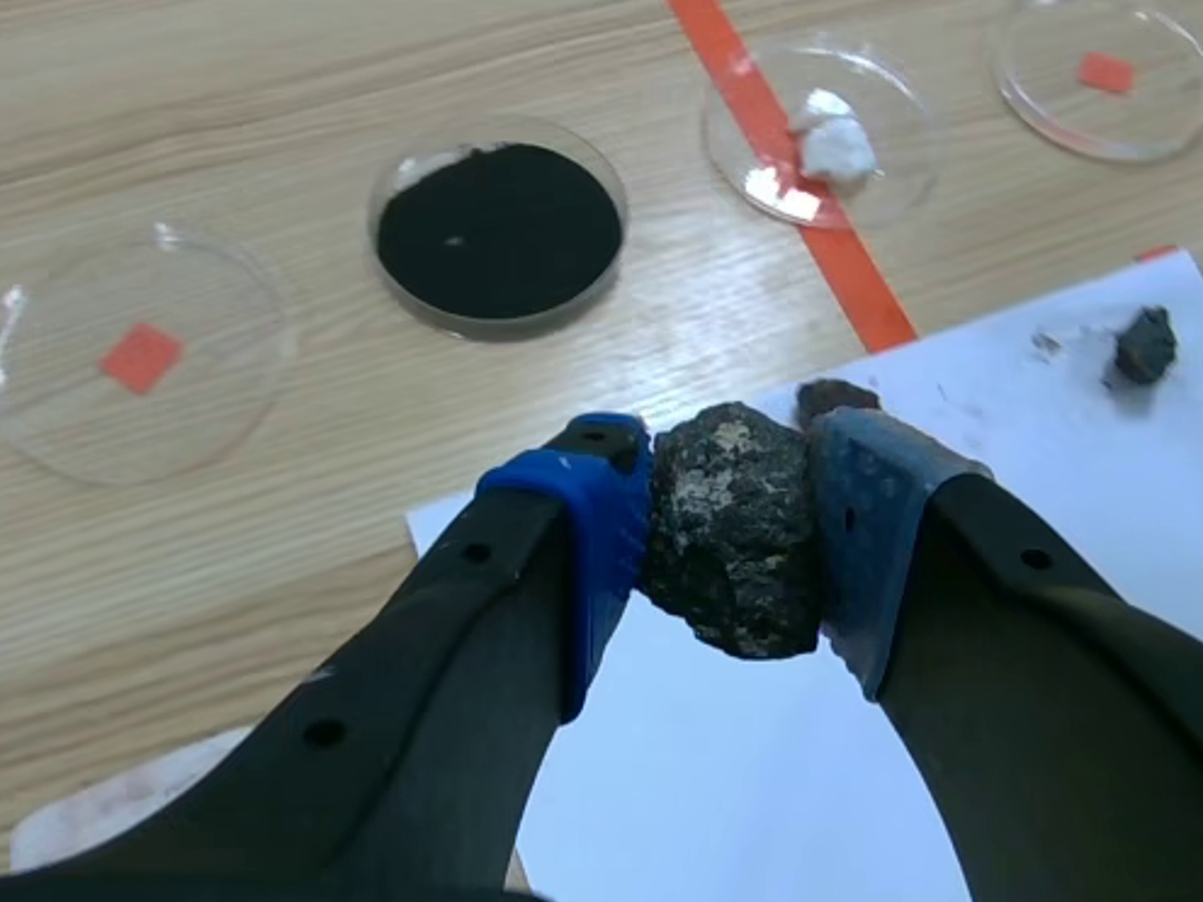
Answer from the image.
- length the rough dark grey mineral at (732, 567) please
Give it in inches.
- My estimate is 1.4 in.
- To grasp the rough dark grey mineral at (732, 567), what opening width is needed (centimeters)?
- About 2.3 cm, judging by the image.
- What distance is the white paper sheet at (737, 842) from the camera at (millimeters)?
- Roughly 250 mm from the viewpoint.
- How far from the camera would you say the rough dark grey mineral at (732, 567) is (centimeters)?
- 12.8 cm.
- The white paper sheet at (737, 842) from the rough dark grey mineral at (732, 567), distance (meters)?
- Best guess: 0.150 m.
